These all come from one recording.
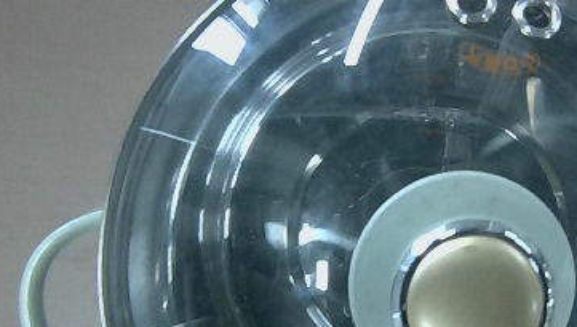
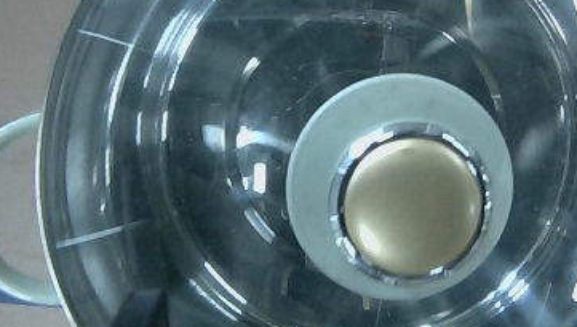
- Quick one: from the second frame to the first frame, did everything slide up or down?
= down
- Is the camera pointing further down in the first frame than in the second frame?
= no
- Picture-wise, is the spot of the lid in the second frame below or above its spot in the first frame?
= above
